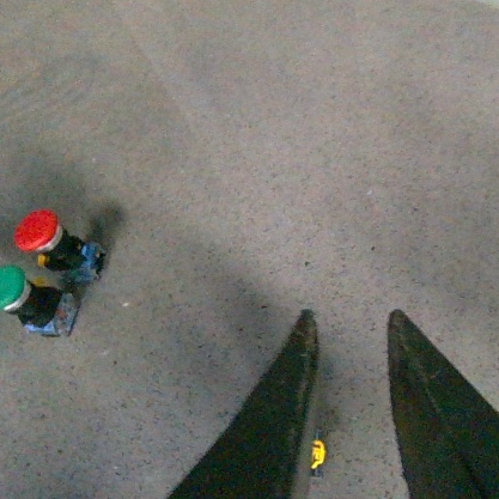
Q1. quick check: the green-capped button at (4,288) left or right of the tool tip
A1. Left

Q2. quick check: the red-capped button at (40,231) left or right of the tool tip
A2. Left

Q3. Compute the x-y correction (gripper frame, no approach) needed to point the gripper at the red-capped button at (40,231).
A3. Left: 22.6 cm, down: 12.9 cm

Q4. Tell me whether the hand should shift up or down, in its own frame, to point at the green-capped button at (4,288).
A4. Down

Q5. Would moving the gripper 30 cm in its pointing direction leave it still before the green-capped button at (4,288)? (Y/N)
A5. N

